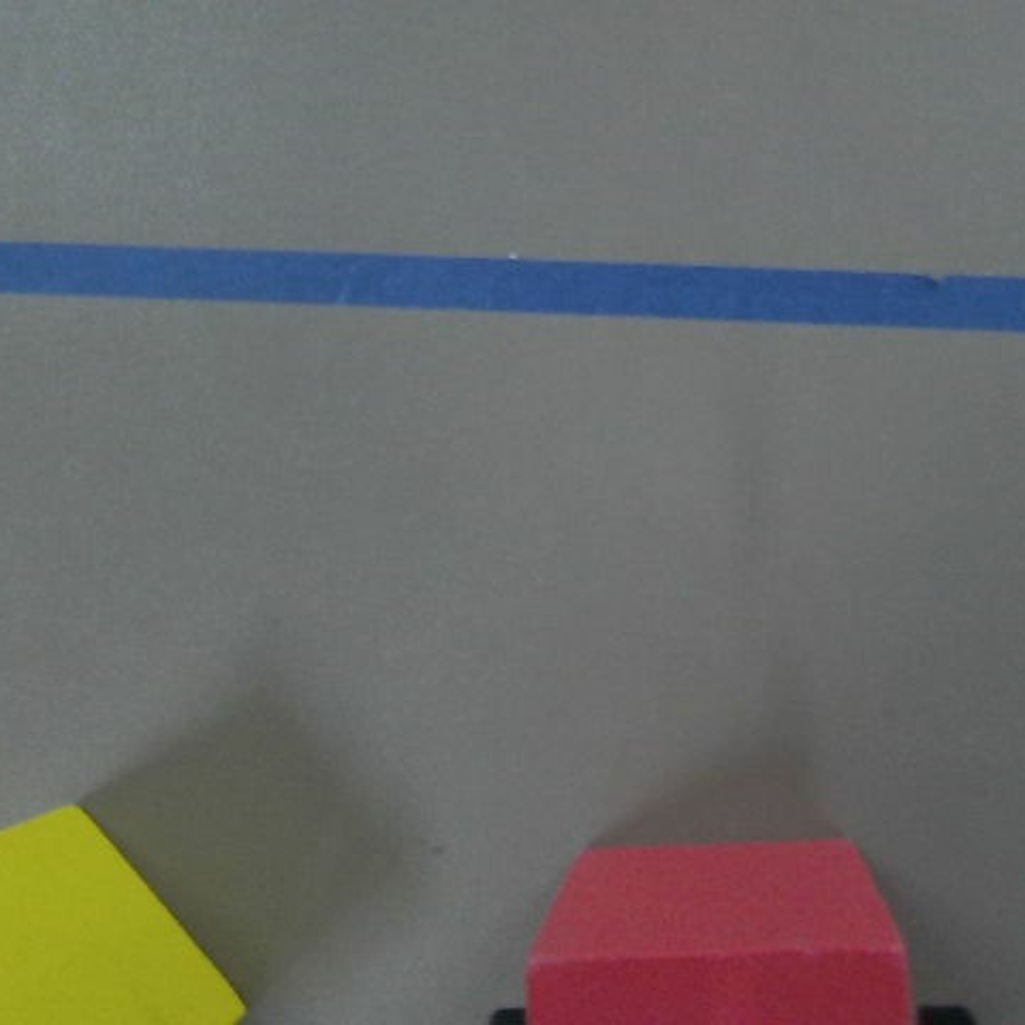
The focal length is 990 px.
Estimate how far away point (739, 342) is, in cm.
18.2
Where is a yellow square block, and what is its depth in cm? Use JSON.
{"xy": [77, 944], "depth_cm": 16.0}
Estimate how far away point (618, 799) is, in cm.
18.0
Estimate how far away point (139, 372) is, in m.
0.189
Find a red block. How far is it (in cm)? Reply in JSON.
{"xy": [710, 934], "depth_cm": 13.6}
